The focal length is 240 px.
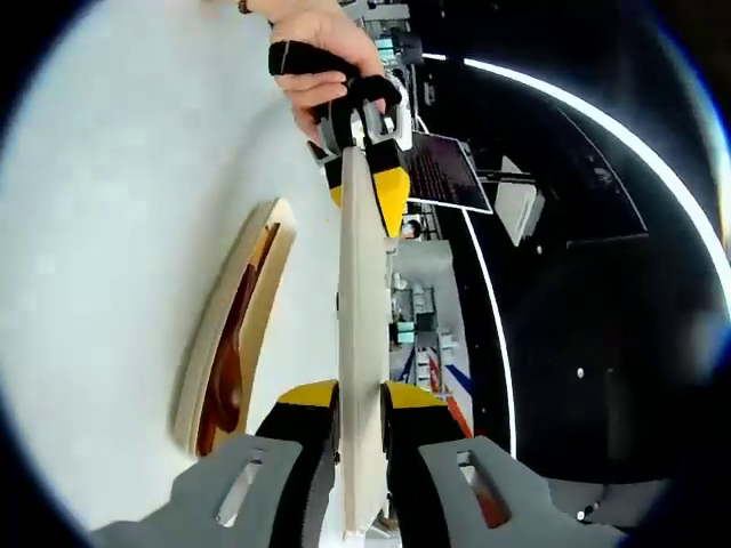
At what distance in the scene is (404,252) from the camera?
231.27 inches

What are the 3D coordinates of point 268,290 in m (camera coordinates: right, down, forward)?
(-0.084, 0.016, 0.206)

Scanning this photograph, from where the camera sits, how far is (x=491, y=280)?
3892mm

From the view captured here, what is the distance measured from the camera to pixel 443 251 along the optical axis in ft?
19.134

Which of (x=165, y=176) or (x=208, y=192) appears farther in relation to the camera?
(x=208, y=192)

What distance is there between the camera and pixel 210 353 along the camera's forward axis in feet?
0.390

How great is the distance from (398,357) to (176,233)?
5.266 metres

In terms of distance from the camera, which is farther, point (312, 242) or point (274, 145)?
point (312, 242)

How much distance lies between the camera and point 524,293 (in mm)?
3040

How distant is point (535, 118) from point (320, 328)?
11.193ft

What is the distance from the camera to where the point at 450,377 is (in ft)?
15.350

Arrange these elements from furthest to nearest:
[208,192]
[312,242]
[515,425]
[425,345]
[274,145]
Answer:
[425,345]
[515,425]
[312,242]
[274,145]
[208,192]

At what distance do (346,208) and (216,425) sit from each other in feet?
0.547

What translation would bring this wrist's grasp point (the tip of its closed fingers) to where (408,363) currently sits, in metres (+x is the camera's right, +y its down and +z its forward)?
(0.987, 1.898, 4.764)

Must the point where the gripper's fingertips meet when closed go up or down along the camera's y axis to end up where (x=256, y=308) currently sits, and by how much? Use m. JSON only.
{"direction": "up", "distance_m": 0.025}

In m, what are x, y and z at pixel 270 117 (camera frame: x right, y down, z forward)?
(-0.110, -0.187, 0.229)

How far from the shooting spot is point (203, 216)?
0.144 m

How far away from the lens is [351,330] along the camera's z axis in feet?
0.323

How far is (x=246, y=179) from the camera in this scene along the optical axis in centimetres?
19.7

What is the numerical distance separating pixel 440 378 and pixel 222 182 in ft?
17.557

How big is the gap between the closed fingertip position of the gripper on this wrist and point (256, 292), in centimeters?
13.6

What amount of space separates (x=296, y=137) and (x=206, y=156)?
20.7cm

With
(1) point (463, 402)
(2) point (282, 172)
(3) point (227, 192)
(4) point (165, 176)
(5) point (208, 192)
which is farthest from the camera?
(1) point (463, 402)

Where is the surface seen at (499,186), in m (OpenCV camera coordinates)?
(2.029, -1.281, 2.976)

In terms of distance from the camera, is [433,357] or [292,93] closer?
[292,93]

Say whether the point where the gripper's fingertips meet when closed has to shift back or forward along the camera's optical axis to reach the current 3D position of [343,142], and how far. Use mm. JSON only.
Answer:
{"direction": "forward", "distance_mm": 33}

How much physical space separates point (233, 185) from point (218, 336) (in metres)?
0.127
